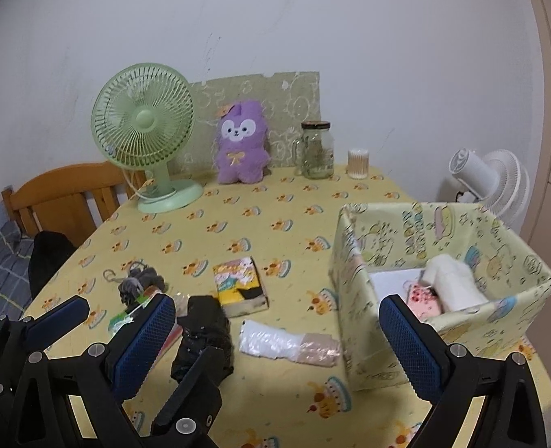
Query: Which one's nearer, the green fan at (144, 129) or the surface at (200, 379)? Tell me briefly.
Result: The surface at (200, 379) is the nearer one.
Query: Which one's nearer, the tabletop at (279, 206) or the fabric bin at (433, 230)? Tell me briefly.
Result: The fabric bin is the nearer one.
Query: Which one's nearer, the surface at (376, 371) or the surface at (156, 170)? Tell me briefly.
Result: The surface at (376, 371) is the nearer one.
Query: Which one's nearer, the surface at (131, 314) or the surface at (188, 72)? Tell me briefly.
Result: The surface at (131, 314) is the nearer one.
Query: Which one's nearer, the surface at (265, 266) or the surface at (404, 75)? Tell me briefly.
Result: The surface at (265, 266) is the nearer one.
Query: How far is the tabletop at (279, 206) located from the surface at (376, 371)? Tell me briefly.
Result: Somewhere around 385 millimetres.
